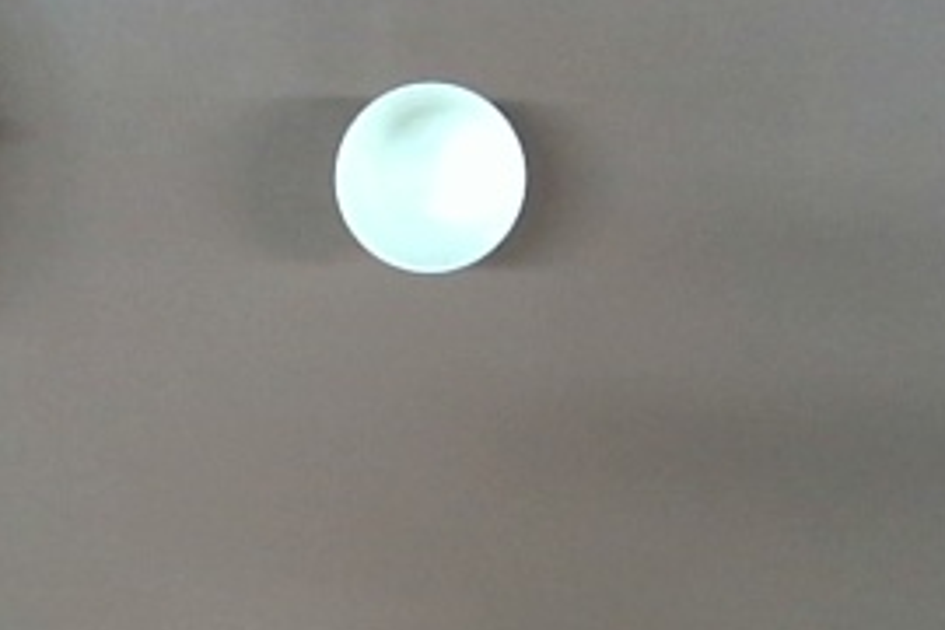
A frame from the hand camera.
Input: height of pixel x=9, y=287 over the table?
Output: 0.000 m
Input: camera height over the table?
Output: 0.631 m
